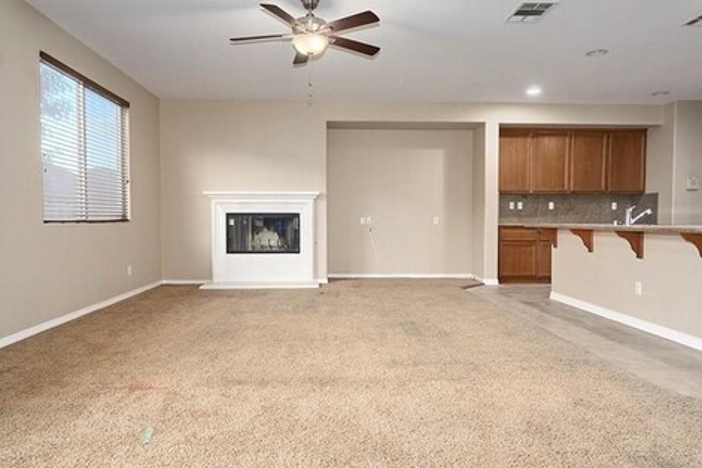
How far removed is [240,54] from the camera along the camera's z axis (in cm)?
452

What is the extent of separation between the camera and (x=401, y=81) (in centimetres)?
552

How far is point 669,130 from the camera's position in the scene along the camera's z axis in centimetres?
662

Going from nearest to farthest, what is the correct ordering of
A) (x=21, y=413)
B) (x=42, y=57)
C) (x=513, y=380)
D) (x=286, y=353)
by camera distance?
(x=21, y=413) → (x=513, y=380) → (x=286, y=353) → (x=42, y=57)

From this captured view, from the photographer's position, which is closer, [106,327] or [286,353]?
[286,353]

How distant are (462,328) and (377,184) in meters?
3.77

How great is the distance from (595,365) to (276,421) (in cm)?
218

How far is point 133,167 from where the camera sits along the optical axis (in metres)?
5.44

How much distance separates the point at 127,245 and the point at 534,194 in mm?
6196

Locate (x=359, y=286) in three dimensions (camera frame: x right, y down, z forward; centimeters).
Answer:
(12, 78, 620)

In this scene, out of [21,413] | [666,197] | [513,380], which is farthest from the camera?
[666,197]

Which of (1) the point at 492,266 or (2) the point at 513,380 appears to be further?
(1) the point at 492,266

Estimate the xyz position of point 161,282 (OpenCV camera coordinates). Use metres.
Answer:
(-2.91, 0.74, 6.30)

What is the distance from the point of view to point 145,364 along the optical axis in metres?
2.77

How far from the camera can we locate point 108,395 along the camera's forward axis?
2.26m

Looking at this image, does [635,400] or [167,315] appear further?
[167,315]

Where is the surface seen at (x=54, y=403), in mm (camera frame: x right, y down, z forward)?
(-1577, 896, 2161)

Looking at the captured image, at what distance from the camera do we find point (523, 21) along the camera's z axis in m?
3.93

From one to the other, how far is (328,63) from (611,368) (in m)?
4.02

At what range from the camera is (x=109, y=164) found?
4.91 meters

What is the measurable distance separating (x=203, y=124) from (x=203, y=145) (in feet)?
1.05

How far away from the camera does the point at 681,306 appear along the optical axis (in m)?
3.56

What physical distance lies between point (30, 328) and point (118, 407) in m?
1.99
